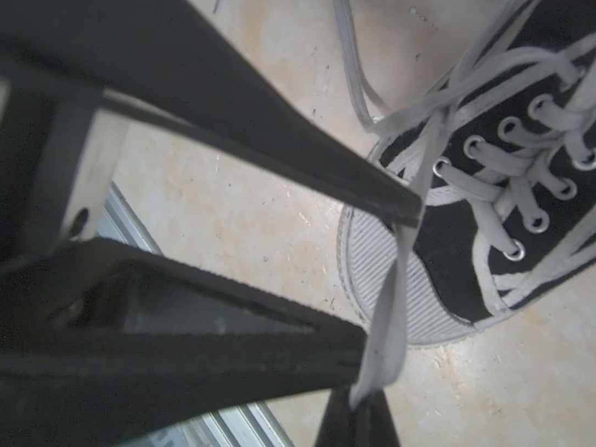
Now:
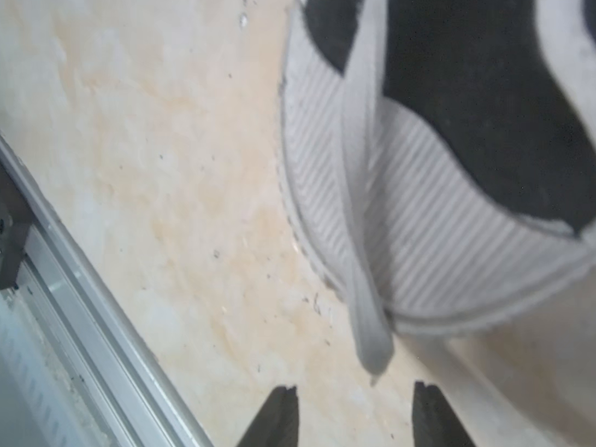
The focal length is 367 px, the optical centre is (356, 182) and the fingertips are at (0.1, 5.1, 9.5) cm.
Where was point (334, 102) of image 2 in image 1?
[386, 244]
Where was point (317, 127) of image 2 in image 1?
[371, 248]
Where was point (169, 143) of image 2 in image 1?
[237, 179]
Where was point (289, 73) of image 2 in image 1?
[356, 213]
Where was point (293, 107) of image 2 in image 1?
[356, 230]
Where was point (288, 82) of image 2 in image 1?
[355, 216]
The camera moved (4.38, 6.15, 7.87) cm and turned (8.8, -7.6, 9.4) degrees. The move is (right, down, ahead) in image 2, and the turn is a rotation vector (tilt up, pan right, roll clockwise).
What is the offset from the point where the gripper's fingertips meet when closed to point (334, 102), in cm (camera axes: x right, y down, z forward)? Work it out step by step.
Same point in image 1: (386, 244)
Lens distortion: small, but non-square pixels can throw off triangulation
Estimated depth ≈ 7.7 cm
Right of the camera ≈ -0.5 cm
Down from the camera ≈ -1.5 cm
Offset = (right, down, depth) − fingertips = (-0.5, -1.5, 7.7) − (0.1, 5.1, 9.5) = (-0.6, -6.6, -1.8) cm
Between the fingers? no
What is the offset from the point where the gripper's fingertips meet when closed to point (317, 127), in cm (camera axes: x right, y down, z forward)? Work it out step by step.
Same point in image 1: (371, 248)
Lens distortion: small
Without the rotation = (371, 248) rotated by (-8.8, 7.6, -9.4) degrees = (438, 302)
Shift in y = 302 − 127 = 175 px
Pixels from centre = 302 − 182 = 120 px
Depth = (focal length × move down − pixels from centre × move ahead) / shift = (367 × 6.15 − 120 × 7.87) / 175 = (2257.05 − 944.4) / 175 = 1312.65 / 175 = 7.5 cm
Right of the camera = (x − centre x) × depth / focal length = (317 − 356) × 7.5 / 367 = -0.8 cm
Down from the camera = (y − centre y) × depth / focal length = (127 − 182) × 7.5 / 367 = -1.1 cm
Offset = (right, down, depth) − fingertips = (-0.8, -1.1, 7.5) − (0.1, 5.1, 9.5) = (-0.9, -6.2, -2.0) cm
Between the fingers? no
